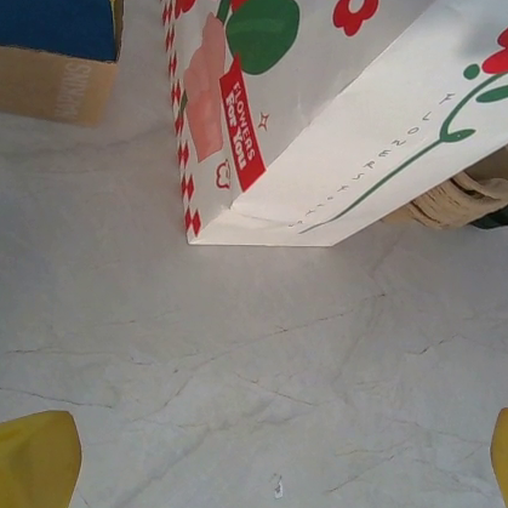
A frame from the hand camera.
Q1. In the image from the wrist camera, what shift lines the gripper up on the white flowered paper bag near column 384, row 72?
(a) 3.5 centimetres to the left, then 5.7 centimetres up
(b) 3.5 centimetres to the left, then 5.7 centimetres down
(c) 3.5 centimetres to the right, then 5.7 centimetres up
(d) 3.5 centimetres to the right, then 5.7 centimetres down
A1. (c)

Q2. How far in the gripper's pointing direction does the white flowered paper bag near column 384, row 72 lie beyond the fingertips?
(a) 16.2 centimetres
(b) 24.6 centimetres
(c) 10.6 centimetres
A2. (c)

